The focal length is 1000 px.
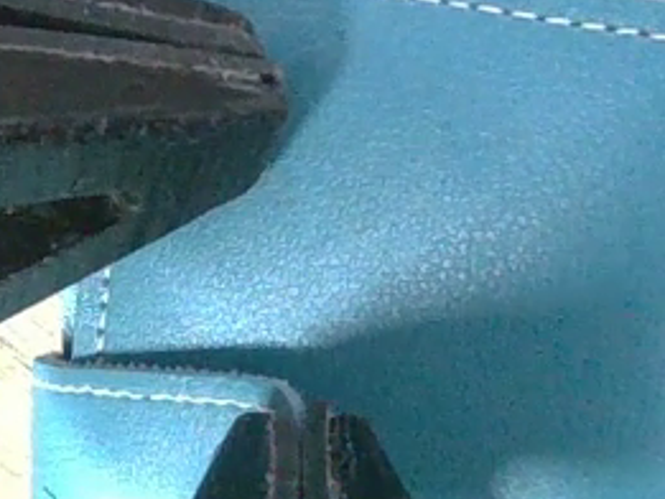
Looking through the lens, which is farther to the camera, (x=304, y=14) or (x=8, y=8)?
(x=304, y=14)

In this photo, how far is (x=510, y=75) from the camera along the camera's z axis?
87 millimetres

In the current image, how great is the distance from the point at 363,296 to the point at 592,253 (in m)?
0.021

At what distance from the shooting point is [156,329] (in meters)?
0.103

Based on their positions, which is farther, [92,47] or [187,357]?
[187,357]

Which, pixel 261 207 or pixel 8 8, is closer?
pixel 8 8

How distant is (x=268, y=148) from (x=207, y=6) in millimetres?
14

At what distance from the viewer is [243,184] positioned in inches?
3.71

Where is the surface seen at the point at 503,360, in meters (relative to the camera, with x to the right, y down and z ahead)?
(0.015, 0.010, 0.093)

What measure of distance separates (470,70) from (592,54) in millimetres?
11

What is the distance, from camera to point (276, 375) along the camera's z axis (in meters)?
0.100

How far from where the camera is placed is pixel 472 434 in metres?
0.095

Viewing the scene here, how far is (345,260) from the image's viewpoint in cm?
9.5

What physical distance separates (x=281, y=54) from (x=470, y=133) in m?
0.019

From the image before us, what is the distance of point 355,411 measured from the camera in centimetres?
9.8

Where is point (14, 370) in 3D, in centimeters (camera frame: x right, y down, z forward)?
(-4.4, 1.6, 13.8)

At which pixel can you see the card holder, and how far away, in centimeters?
(569, 243), 8.9 centimeters

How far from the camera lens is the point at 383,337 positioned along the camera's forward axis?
96 millimetres
